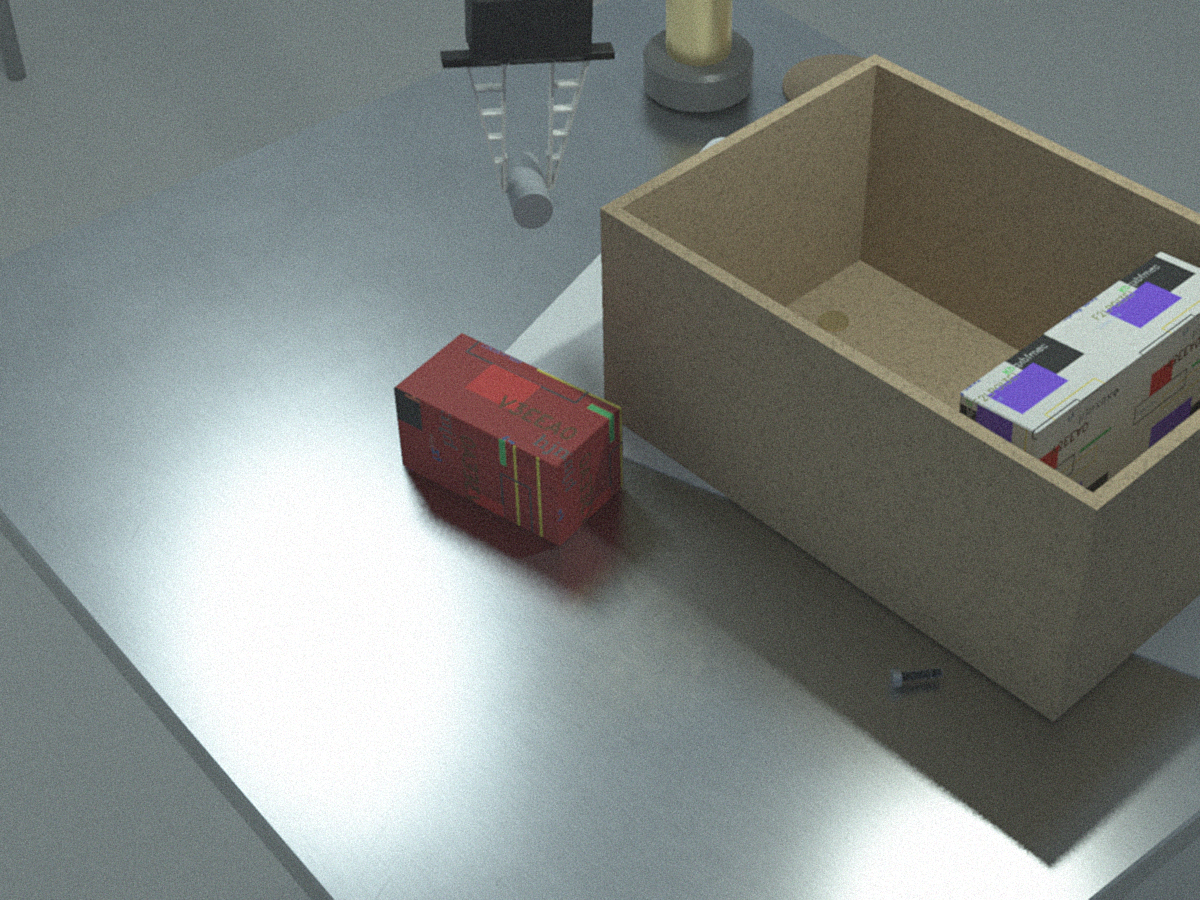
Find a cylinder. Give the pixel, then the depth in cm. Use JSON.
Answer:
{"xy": [528, 190], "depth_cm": 134.5}

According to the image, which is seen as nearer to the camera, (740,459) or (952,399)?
(740,459)

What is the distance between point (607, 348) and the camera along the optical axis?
4.366 feet

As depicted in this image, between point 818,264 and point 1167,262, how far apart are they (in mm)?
294

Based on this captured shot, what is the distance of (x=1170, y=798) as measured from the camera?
3.685 ft

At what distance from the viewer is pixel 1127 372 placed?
1.155 metres

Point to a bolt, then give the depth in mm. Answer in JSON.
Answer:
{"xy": [913, 675], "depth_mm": 1184}

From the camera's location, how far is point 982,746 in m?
1.153

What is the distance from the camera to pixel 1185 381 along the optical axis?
3.985 feet

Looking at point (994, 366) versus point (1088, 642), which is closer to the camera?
point (1088, 642)

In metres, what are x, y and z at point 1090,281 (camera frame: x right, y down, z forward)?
(0.324, -0.111, 1.326)

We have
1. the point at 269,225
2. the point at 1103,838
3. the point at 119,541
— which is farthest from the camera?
the point at 269,225

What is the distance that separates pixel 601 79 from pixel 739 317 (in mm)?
546

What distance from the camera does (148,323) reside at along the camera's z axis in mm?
1457

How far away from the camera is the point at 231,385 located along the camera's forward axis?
55.26 inches

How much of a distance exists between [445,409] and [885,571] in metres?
0.294

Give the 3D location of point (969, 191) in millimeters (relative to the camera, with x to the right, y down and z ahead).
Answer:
(252, -176, 1370)

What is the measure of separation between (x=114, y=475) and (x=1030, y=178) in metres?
0.637

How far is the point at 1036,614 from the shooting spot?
1.128 metres
